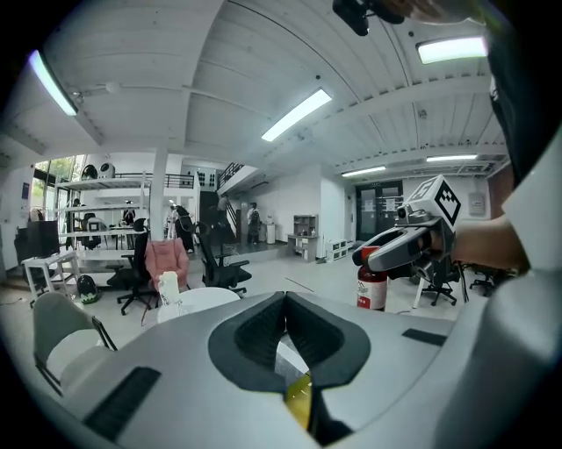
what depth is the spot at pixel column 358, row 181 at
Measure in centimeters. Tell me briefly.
The spot at pixel column 358, row 181 appears at a camera distance of 455 cm.
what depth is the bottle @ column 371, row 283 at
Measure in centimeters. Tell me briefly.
The bottle @ column 371, row 283 appears at a camera distance of 17 cm.
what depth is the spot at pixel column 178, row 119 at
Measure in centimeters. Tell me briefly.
The spot at pixel column 178, row 119 appears at a camera distance of 151 cm.
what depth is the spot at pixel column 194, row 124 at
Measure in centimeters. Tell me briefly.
The spot at pixel column 194, row 124 appears at a camera distance of 174 cm.
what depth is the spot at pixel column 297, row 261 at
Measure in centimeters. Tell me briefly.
The spot at pixel column 297, row 261 appears at a camera distance of 365 cm.
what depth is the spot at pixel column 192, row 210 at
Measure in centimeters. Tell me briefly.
The spot at pixel column 192, row 210 appears at a camera distance of 486 cm.
